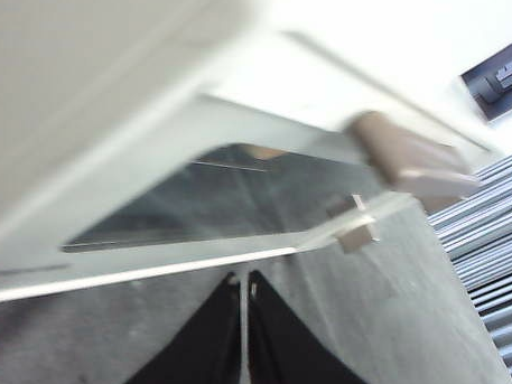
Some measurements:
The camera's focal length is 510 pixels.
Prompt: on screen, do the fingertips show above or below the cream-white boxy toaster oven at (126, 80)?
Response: Below.

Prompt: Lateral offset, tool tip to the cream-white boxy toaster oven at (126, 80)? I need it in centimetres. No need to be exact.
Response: Left by 3cm.

